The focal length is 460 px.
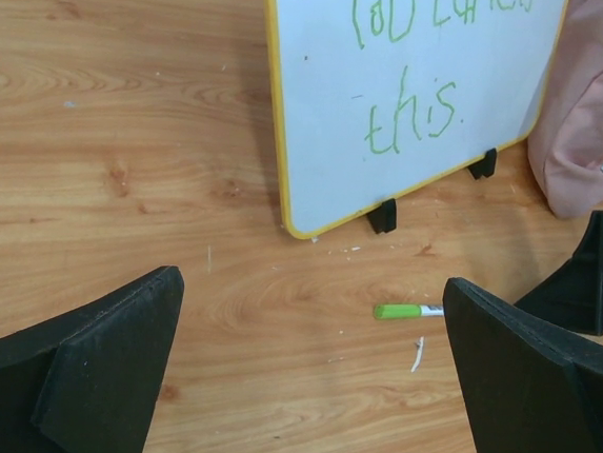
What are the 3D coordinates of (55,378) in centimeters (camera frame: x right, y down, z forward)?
(-4.3, 2.6, 8.0)

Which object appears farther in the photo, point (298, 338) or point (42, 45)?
point (42, 45)

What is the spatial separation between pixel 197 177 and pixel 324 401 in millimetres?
210

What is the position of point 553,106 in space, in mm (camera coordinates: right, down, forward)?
(272, -129, 480)

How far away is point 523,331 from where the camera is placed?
0.094 metres

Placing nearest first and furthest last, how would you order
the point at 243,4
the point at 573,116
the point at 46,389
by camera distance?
the point at 46,389 < the point at 573,116 < the point at 243,4

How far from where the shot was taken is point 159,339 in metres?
0.130

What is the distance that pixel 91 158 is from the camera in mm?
366

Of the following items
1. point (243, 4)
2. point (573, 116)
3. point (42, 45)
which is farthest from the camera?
point (243, 4)

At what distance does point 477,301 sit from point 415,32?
28.1cm

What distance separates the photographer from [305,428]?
1.101ft

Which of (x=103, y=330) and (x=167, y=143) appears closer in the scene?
(x=103, y=330)

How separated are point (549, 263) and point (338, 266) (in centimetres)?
25.3

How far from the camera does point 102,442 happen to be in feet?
0.321

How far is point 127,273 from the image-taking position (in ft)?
1.115

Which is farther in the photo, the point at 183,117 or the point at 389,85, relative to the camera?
the point at 183,117

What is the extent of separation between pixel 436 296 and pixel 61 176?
1.096 feet

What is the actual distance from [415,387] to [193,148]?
27.9 cm

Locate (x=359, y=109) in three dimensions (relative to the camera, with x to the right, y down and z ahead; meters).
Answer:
(0.044, -0.089, 0.343)

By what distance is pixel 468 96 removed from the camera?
415 millimetres

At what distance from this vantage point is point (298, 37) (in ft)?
0.937

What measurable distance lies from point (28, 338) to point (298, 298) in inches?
11.56

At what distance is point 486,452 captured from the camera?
0.361ft
